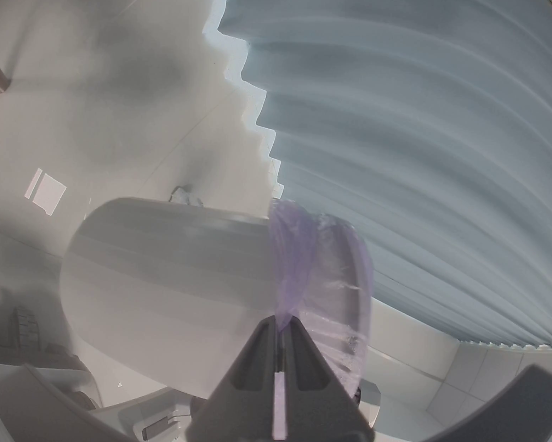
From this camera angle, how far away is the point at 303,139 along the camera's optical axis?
0.60 m

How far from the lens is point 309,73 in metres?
0.38

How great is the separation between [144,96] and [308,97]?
455 mm

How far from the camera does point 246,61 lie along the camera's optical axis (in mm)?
451

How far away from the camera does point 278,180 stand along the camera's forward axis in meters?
1.03

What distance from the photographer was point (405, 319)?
1.85m

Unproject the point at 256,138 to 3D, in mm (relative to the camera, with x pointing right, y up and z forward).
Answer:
(-84, 361, 763)

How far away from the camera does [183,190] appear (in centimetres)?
54.5

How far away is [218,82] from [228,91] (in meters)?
0.06

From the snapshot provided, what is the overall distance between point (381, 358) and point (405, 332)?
0.50m

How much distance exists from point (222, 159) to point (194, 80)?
29.4 cm

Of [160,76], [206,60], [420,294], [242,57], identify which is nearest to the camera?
[160,76]

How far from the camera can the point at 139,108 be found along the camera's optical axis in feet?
1.09

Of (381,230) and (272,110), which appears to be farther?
(381,230)

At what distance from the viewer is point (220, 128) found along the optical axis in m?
0.57

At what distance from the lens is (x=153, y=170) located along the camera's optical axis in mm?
444

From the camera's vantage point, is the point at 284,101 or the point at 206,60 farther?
the point at 284,101

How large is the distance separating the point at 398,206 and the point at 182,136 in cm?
79.5

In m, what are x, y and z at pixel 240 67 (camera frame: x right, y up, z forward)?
(-0.119, 0.514, 0.499)

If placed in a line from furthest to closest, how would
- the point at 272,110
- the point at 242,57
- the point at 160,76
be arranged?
1. the point at 272,110
2. the point at 242,57
3. the point at 160,76

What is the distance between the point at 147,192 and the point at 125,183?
0.240ft

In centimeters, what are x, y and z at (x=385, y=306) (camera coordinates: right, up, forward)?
(144.0, -111.0, 204.3)
